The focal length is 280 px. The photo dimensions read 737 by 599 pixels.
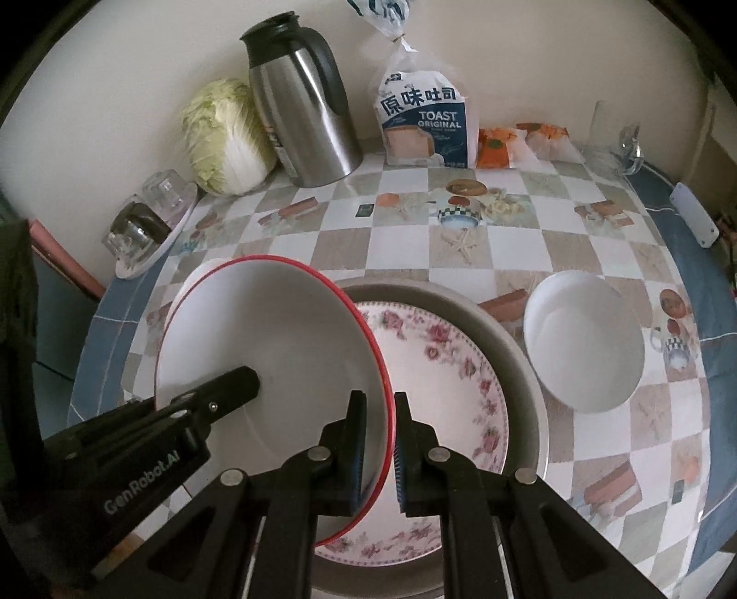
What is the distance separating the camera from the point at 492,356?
0.574 feet

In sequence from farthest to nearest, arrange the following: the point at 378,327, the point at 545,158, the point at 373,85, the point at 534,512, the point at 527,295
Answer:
the point at 545,158 > the point at 373,85 > the point at 527,295 > the point at 378,327 > the point at 534,512

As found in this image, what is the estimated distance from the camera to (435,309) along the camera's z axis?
0.649 feet

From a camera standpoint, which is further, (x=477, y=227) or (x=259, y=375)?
(x=477, y=227)

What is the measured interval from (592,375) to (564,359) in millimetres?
30

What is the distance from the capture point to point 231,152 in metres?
0.331

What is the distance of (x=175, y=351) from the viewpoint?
0.113 meters

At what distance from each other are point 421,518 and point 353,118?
540mm

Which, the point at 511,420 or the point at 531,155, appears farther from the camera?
the point at 531,155

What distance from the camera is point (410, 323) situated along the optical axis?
8.03 inches

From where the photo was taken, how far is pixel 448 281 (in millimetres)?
269

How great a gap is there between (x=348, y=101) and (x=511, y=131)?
10.37 inches

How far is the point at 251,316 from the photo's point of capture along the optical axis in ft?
0.436

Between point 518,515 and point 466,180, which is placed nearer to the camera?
point 518,515

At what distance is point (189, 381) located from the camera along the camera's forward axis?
0.121 m

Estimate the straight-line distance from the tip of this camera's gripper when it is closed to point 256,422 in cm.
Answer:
7.6

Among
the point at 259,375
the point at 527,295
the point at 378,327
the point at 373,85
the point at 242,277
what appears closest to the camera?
the point at 242,277

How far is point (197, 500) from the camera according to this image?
0.053 meters

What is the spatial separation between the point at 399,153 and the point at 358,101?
0.470 ft

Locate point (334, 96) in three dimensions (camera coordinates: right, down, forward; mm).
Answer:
(-44, -261, 243)

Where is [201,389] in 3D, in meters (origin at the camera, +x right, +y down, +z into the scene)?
(-0.082, 0.031, 0.115)

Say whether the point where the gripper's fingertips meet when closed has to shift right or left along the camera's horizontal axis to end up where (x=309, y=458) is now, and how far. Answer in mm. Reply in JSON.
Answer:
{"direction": "left", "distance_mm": 20}

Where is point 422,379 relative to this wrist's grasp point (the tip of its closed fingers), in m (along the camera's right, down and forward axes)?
(0.035, 0.003, 0.073)

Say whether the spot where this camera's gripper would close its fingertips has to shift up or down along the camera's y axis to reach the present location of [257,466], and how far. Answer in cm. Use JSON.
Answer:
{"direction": "down", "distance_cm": 4.2}

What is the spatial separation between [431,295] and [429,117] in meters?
0.249

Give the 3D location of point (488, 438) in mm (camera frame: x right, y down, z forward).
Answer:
(73, 73, 160)

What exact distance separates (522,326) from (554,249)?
109 mm
